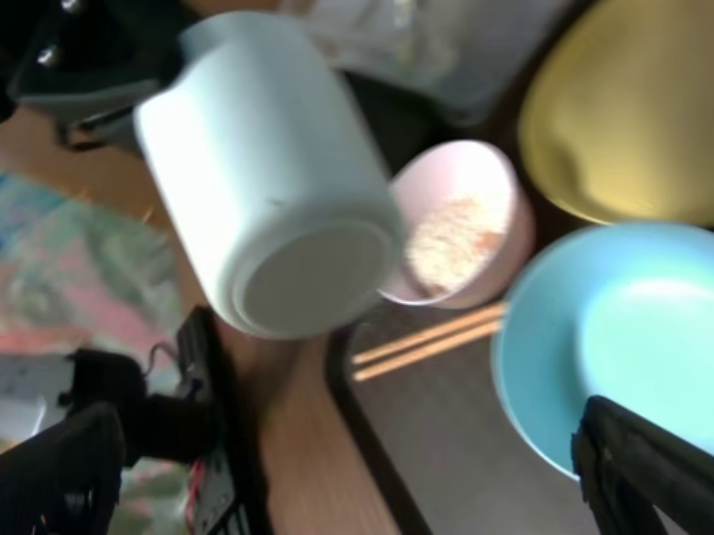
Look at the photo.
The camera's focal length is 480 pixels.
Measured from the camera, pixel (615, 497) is 3.4 inches away.
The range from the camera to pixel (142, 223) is 37.1 inches.
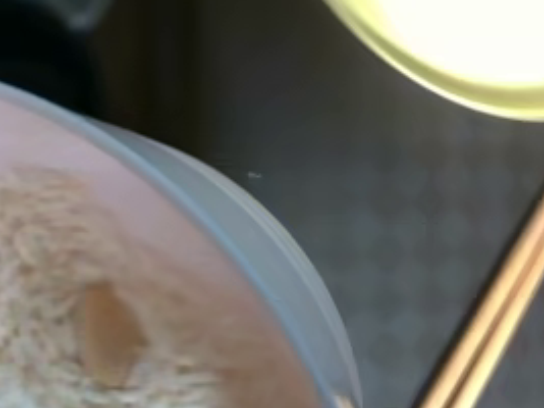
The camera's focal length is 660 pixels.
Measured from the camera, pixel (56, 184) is 4.6 inches away.
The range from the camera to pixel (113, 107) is 8.5 inches.
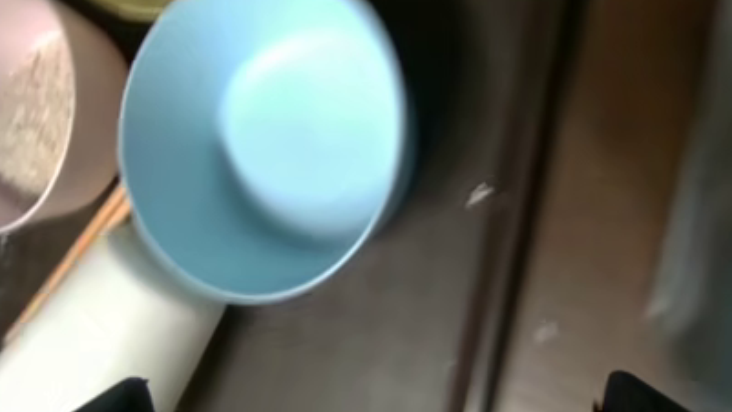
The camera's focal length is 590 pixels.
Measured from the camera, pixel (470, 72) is 8.8 inches away.
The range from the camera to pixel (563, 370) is 8.3 inches.
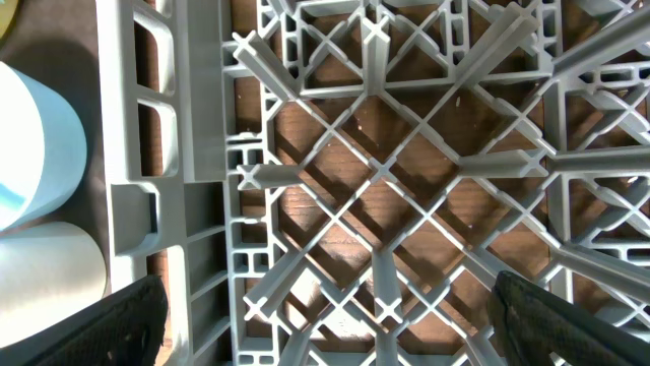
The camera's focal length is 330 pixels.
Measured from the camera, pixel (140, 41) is 9.3 inches away.
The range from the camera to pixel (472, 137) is 8.2 inches.
